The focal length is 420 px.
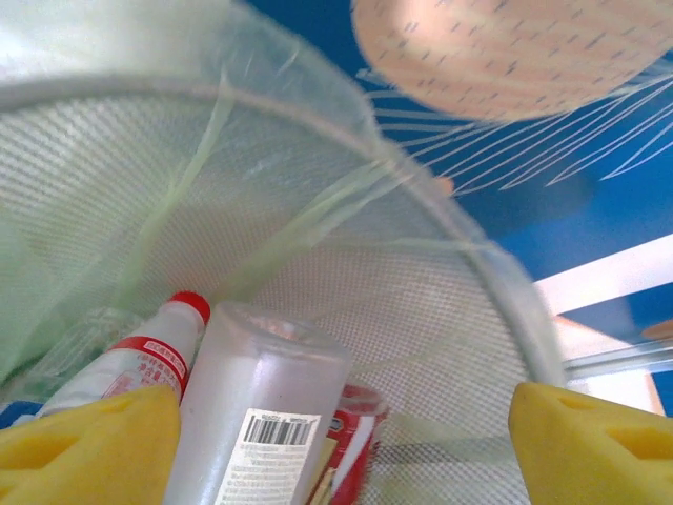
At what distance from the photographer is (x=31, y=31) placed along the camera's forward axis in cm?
10.0

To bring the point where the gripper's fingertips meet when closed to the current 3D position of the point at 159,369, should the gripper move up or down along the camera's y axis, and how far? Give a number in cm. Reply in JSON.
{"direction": "down", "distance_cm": 2.0}

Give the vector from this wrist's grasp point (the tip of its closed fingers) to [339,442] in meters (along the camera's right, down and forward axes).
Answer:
(-0.001, 0.058, 0.108)

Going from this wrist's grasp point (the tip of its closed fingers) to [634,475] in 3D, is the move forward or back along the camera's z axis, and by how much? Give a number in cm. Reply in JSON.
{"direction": "back", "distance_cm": 3.7}

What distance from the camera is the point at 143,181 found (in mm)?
158

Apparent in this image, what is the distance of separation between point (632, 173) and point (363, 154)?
0.245 metres

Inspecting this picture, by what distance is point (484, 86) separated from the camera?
0.773 feet

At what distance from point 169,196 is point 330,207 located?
0.233 feet

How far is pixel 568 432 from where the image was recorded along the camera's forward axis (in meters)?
0.071

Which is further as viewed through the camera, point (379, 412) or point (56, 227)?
point (379, 412)

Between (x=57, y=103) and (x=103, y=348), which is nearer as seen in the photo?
(x=57, y=103)

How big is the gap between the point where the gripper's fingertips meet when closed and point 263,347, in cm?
7.5

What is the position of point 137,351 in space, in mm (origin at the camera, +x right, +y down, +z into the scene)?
(-94, 47, 193)

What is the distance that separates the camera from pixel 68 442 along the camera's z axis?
0.233ft

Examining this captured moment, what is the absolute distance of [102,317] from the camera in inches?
9.92

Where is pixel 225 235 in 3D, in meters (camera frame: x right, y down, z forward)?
(-0.059, -0.009, 0.217)

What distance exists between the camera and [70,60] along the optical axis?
107 millimetres

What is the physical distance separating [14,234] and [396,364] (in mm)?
184

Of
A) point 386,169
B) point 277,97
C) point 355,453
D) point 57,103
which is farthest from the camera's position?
point 355,453

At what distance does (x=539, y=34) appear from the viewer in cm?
20.7

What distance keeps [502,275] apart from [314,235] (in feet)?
0.300

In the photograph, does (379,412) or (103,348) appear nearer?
(379,412)

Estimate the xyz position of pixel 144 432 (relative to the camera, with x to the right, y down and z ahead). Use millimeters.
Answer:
(-38, 35, 80)

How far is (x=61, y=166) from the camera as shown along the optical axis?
0.126 metres

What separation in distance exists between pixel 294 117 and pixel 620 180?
0.909 ft

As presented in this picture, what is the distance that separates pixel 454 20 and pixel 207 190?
14.5 cm

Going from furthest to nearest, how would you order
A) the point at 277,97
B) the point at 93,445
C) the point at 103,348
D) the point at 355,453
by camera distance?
the point at 103,348 → the point at 355,453 → the point at 277,97 → the point at 93,445
